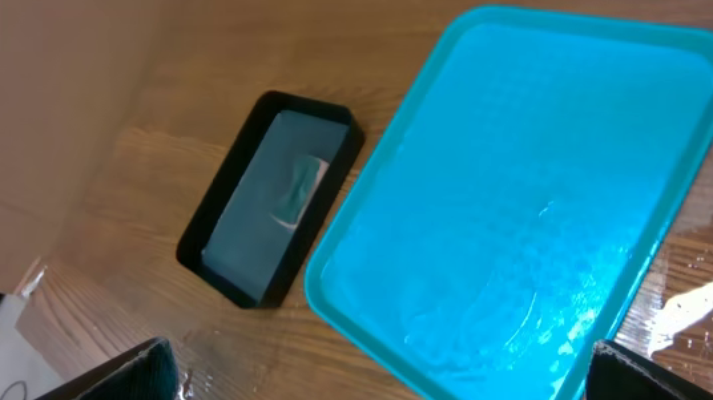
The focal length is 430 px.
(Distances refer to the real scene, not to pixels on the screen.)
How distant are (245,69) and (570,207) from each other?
573 mm

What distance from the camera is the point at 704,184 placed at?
338mm

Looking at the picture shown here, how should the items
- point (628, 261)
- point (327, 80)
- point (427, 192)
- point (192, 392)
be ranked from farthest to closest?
point (327, 80), point (192, 392), point (427, 192), point (628, 261)

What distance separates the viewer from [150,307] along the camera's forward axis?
642 millimetres

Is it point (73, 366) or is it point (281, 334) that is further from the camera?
point (73, 366)

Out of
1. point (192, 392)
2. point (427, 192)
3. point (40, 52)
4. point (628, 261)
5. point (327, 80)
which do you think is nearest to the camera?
point (628, 261)

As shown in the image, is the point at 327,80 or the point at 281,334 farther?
the point at 327,80

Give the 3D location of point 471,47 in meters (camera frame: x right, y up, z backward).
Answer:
(0.138, 0.183, -0.510)

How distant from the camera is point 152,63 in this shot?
0.935 m

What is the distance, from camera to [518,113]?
0.447 meters

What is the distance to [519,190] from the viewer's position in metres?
0.416

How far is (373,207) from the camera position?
499mm

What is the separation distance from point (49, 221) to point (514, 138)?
87.6 cm

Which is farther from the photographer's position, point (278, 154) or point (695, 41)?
point (278, 154)

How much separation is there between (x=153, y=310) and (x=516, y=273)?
51.5cm

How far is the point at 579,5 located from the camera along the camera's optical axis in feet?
1.507

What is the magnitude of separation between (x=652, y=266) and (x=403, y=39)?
15.95 inches

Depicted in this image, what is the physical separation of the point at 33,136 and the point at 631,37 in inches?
37.35

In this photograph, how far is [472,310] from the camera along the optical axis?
0.398m

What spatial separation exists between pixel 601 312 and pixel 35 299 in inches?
36.85

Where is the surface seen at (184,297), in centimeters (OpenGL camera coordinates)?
(-23.9, -13.6, -61.3)

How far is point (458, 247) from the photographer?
427 mm

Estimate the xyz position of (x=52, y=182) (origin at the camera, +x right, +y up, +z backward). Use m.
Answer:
(-0.582, 0.033, -0.854)
